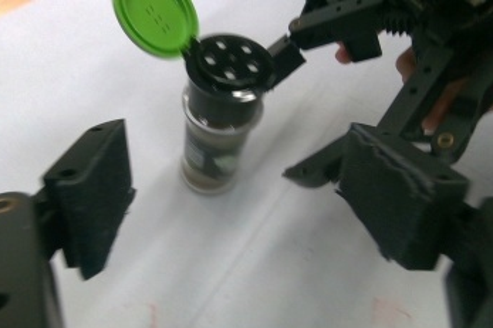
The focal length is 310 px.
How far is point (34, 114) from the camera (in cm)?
23.4
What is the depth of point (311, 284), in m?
0.198
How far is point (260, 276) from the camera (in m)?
0.196
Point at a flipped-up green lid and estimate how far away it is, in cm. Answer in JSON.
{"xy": [155, 26], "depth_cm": 13.5}
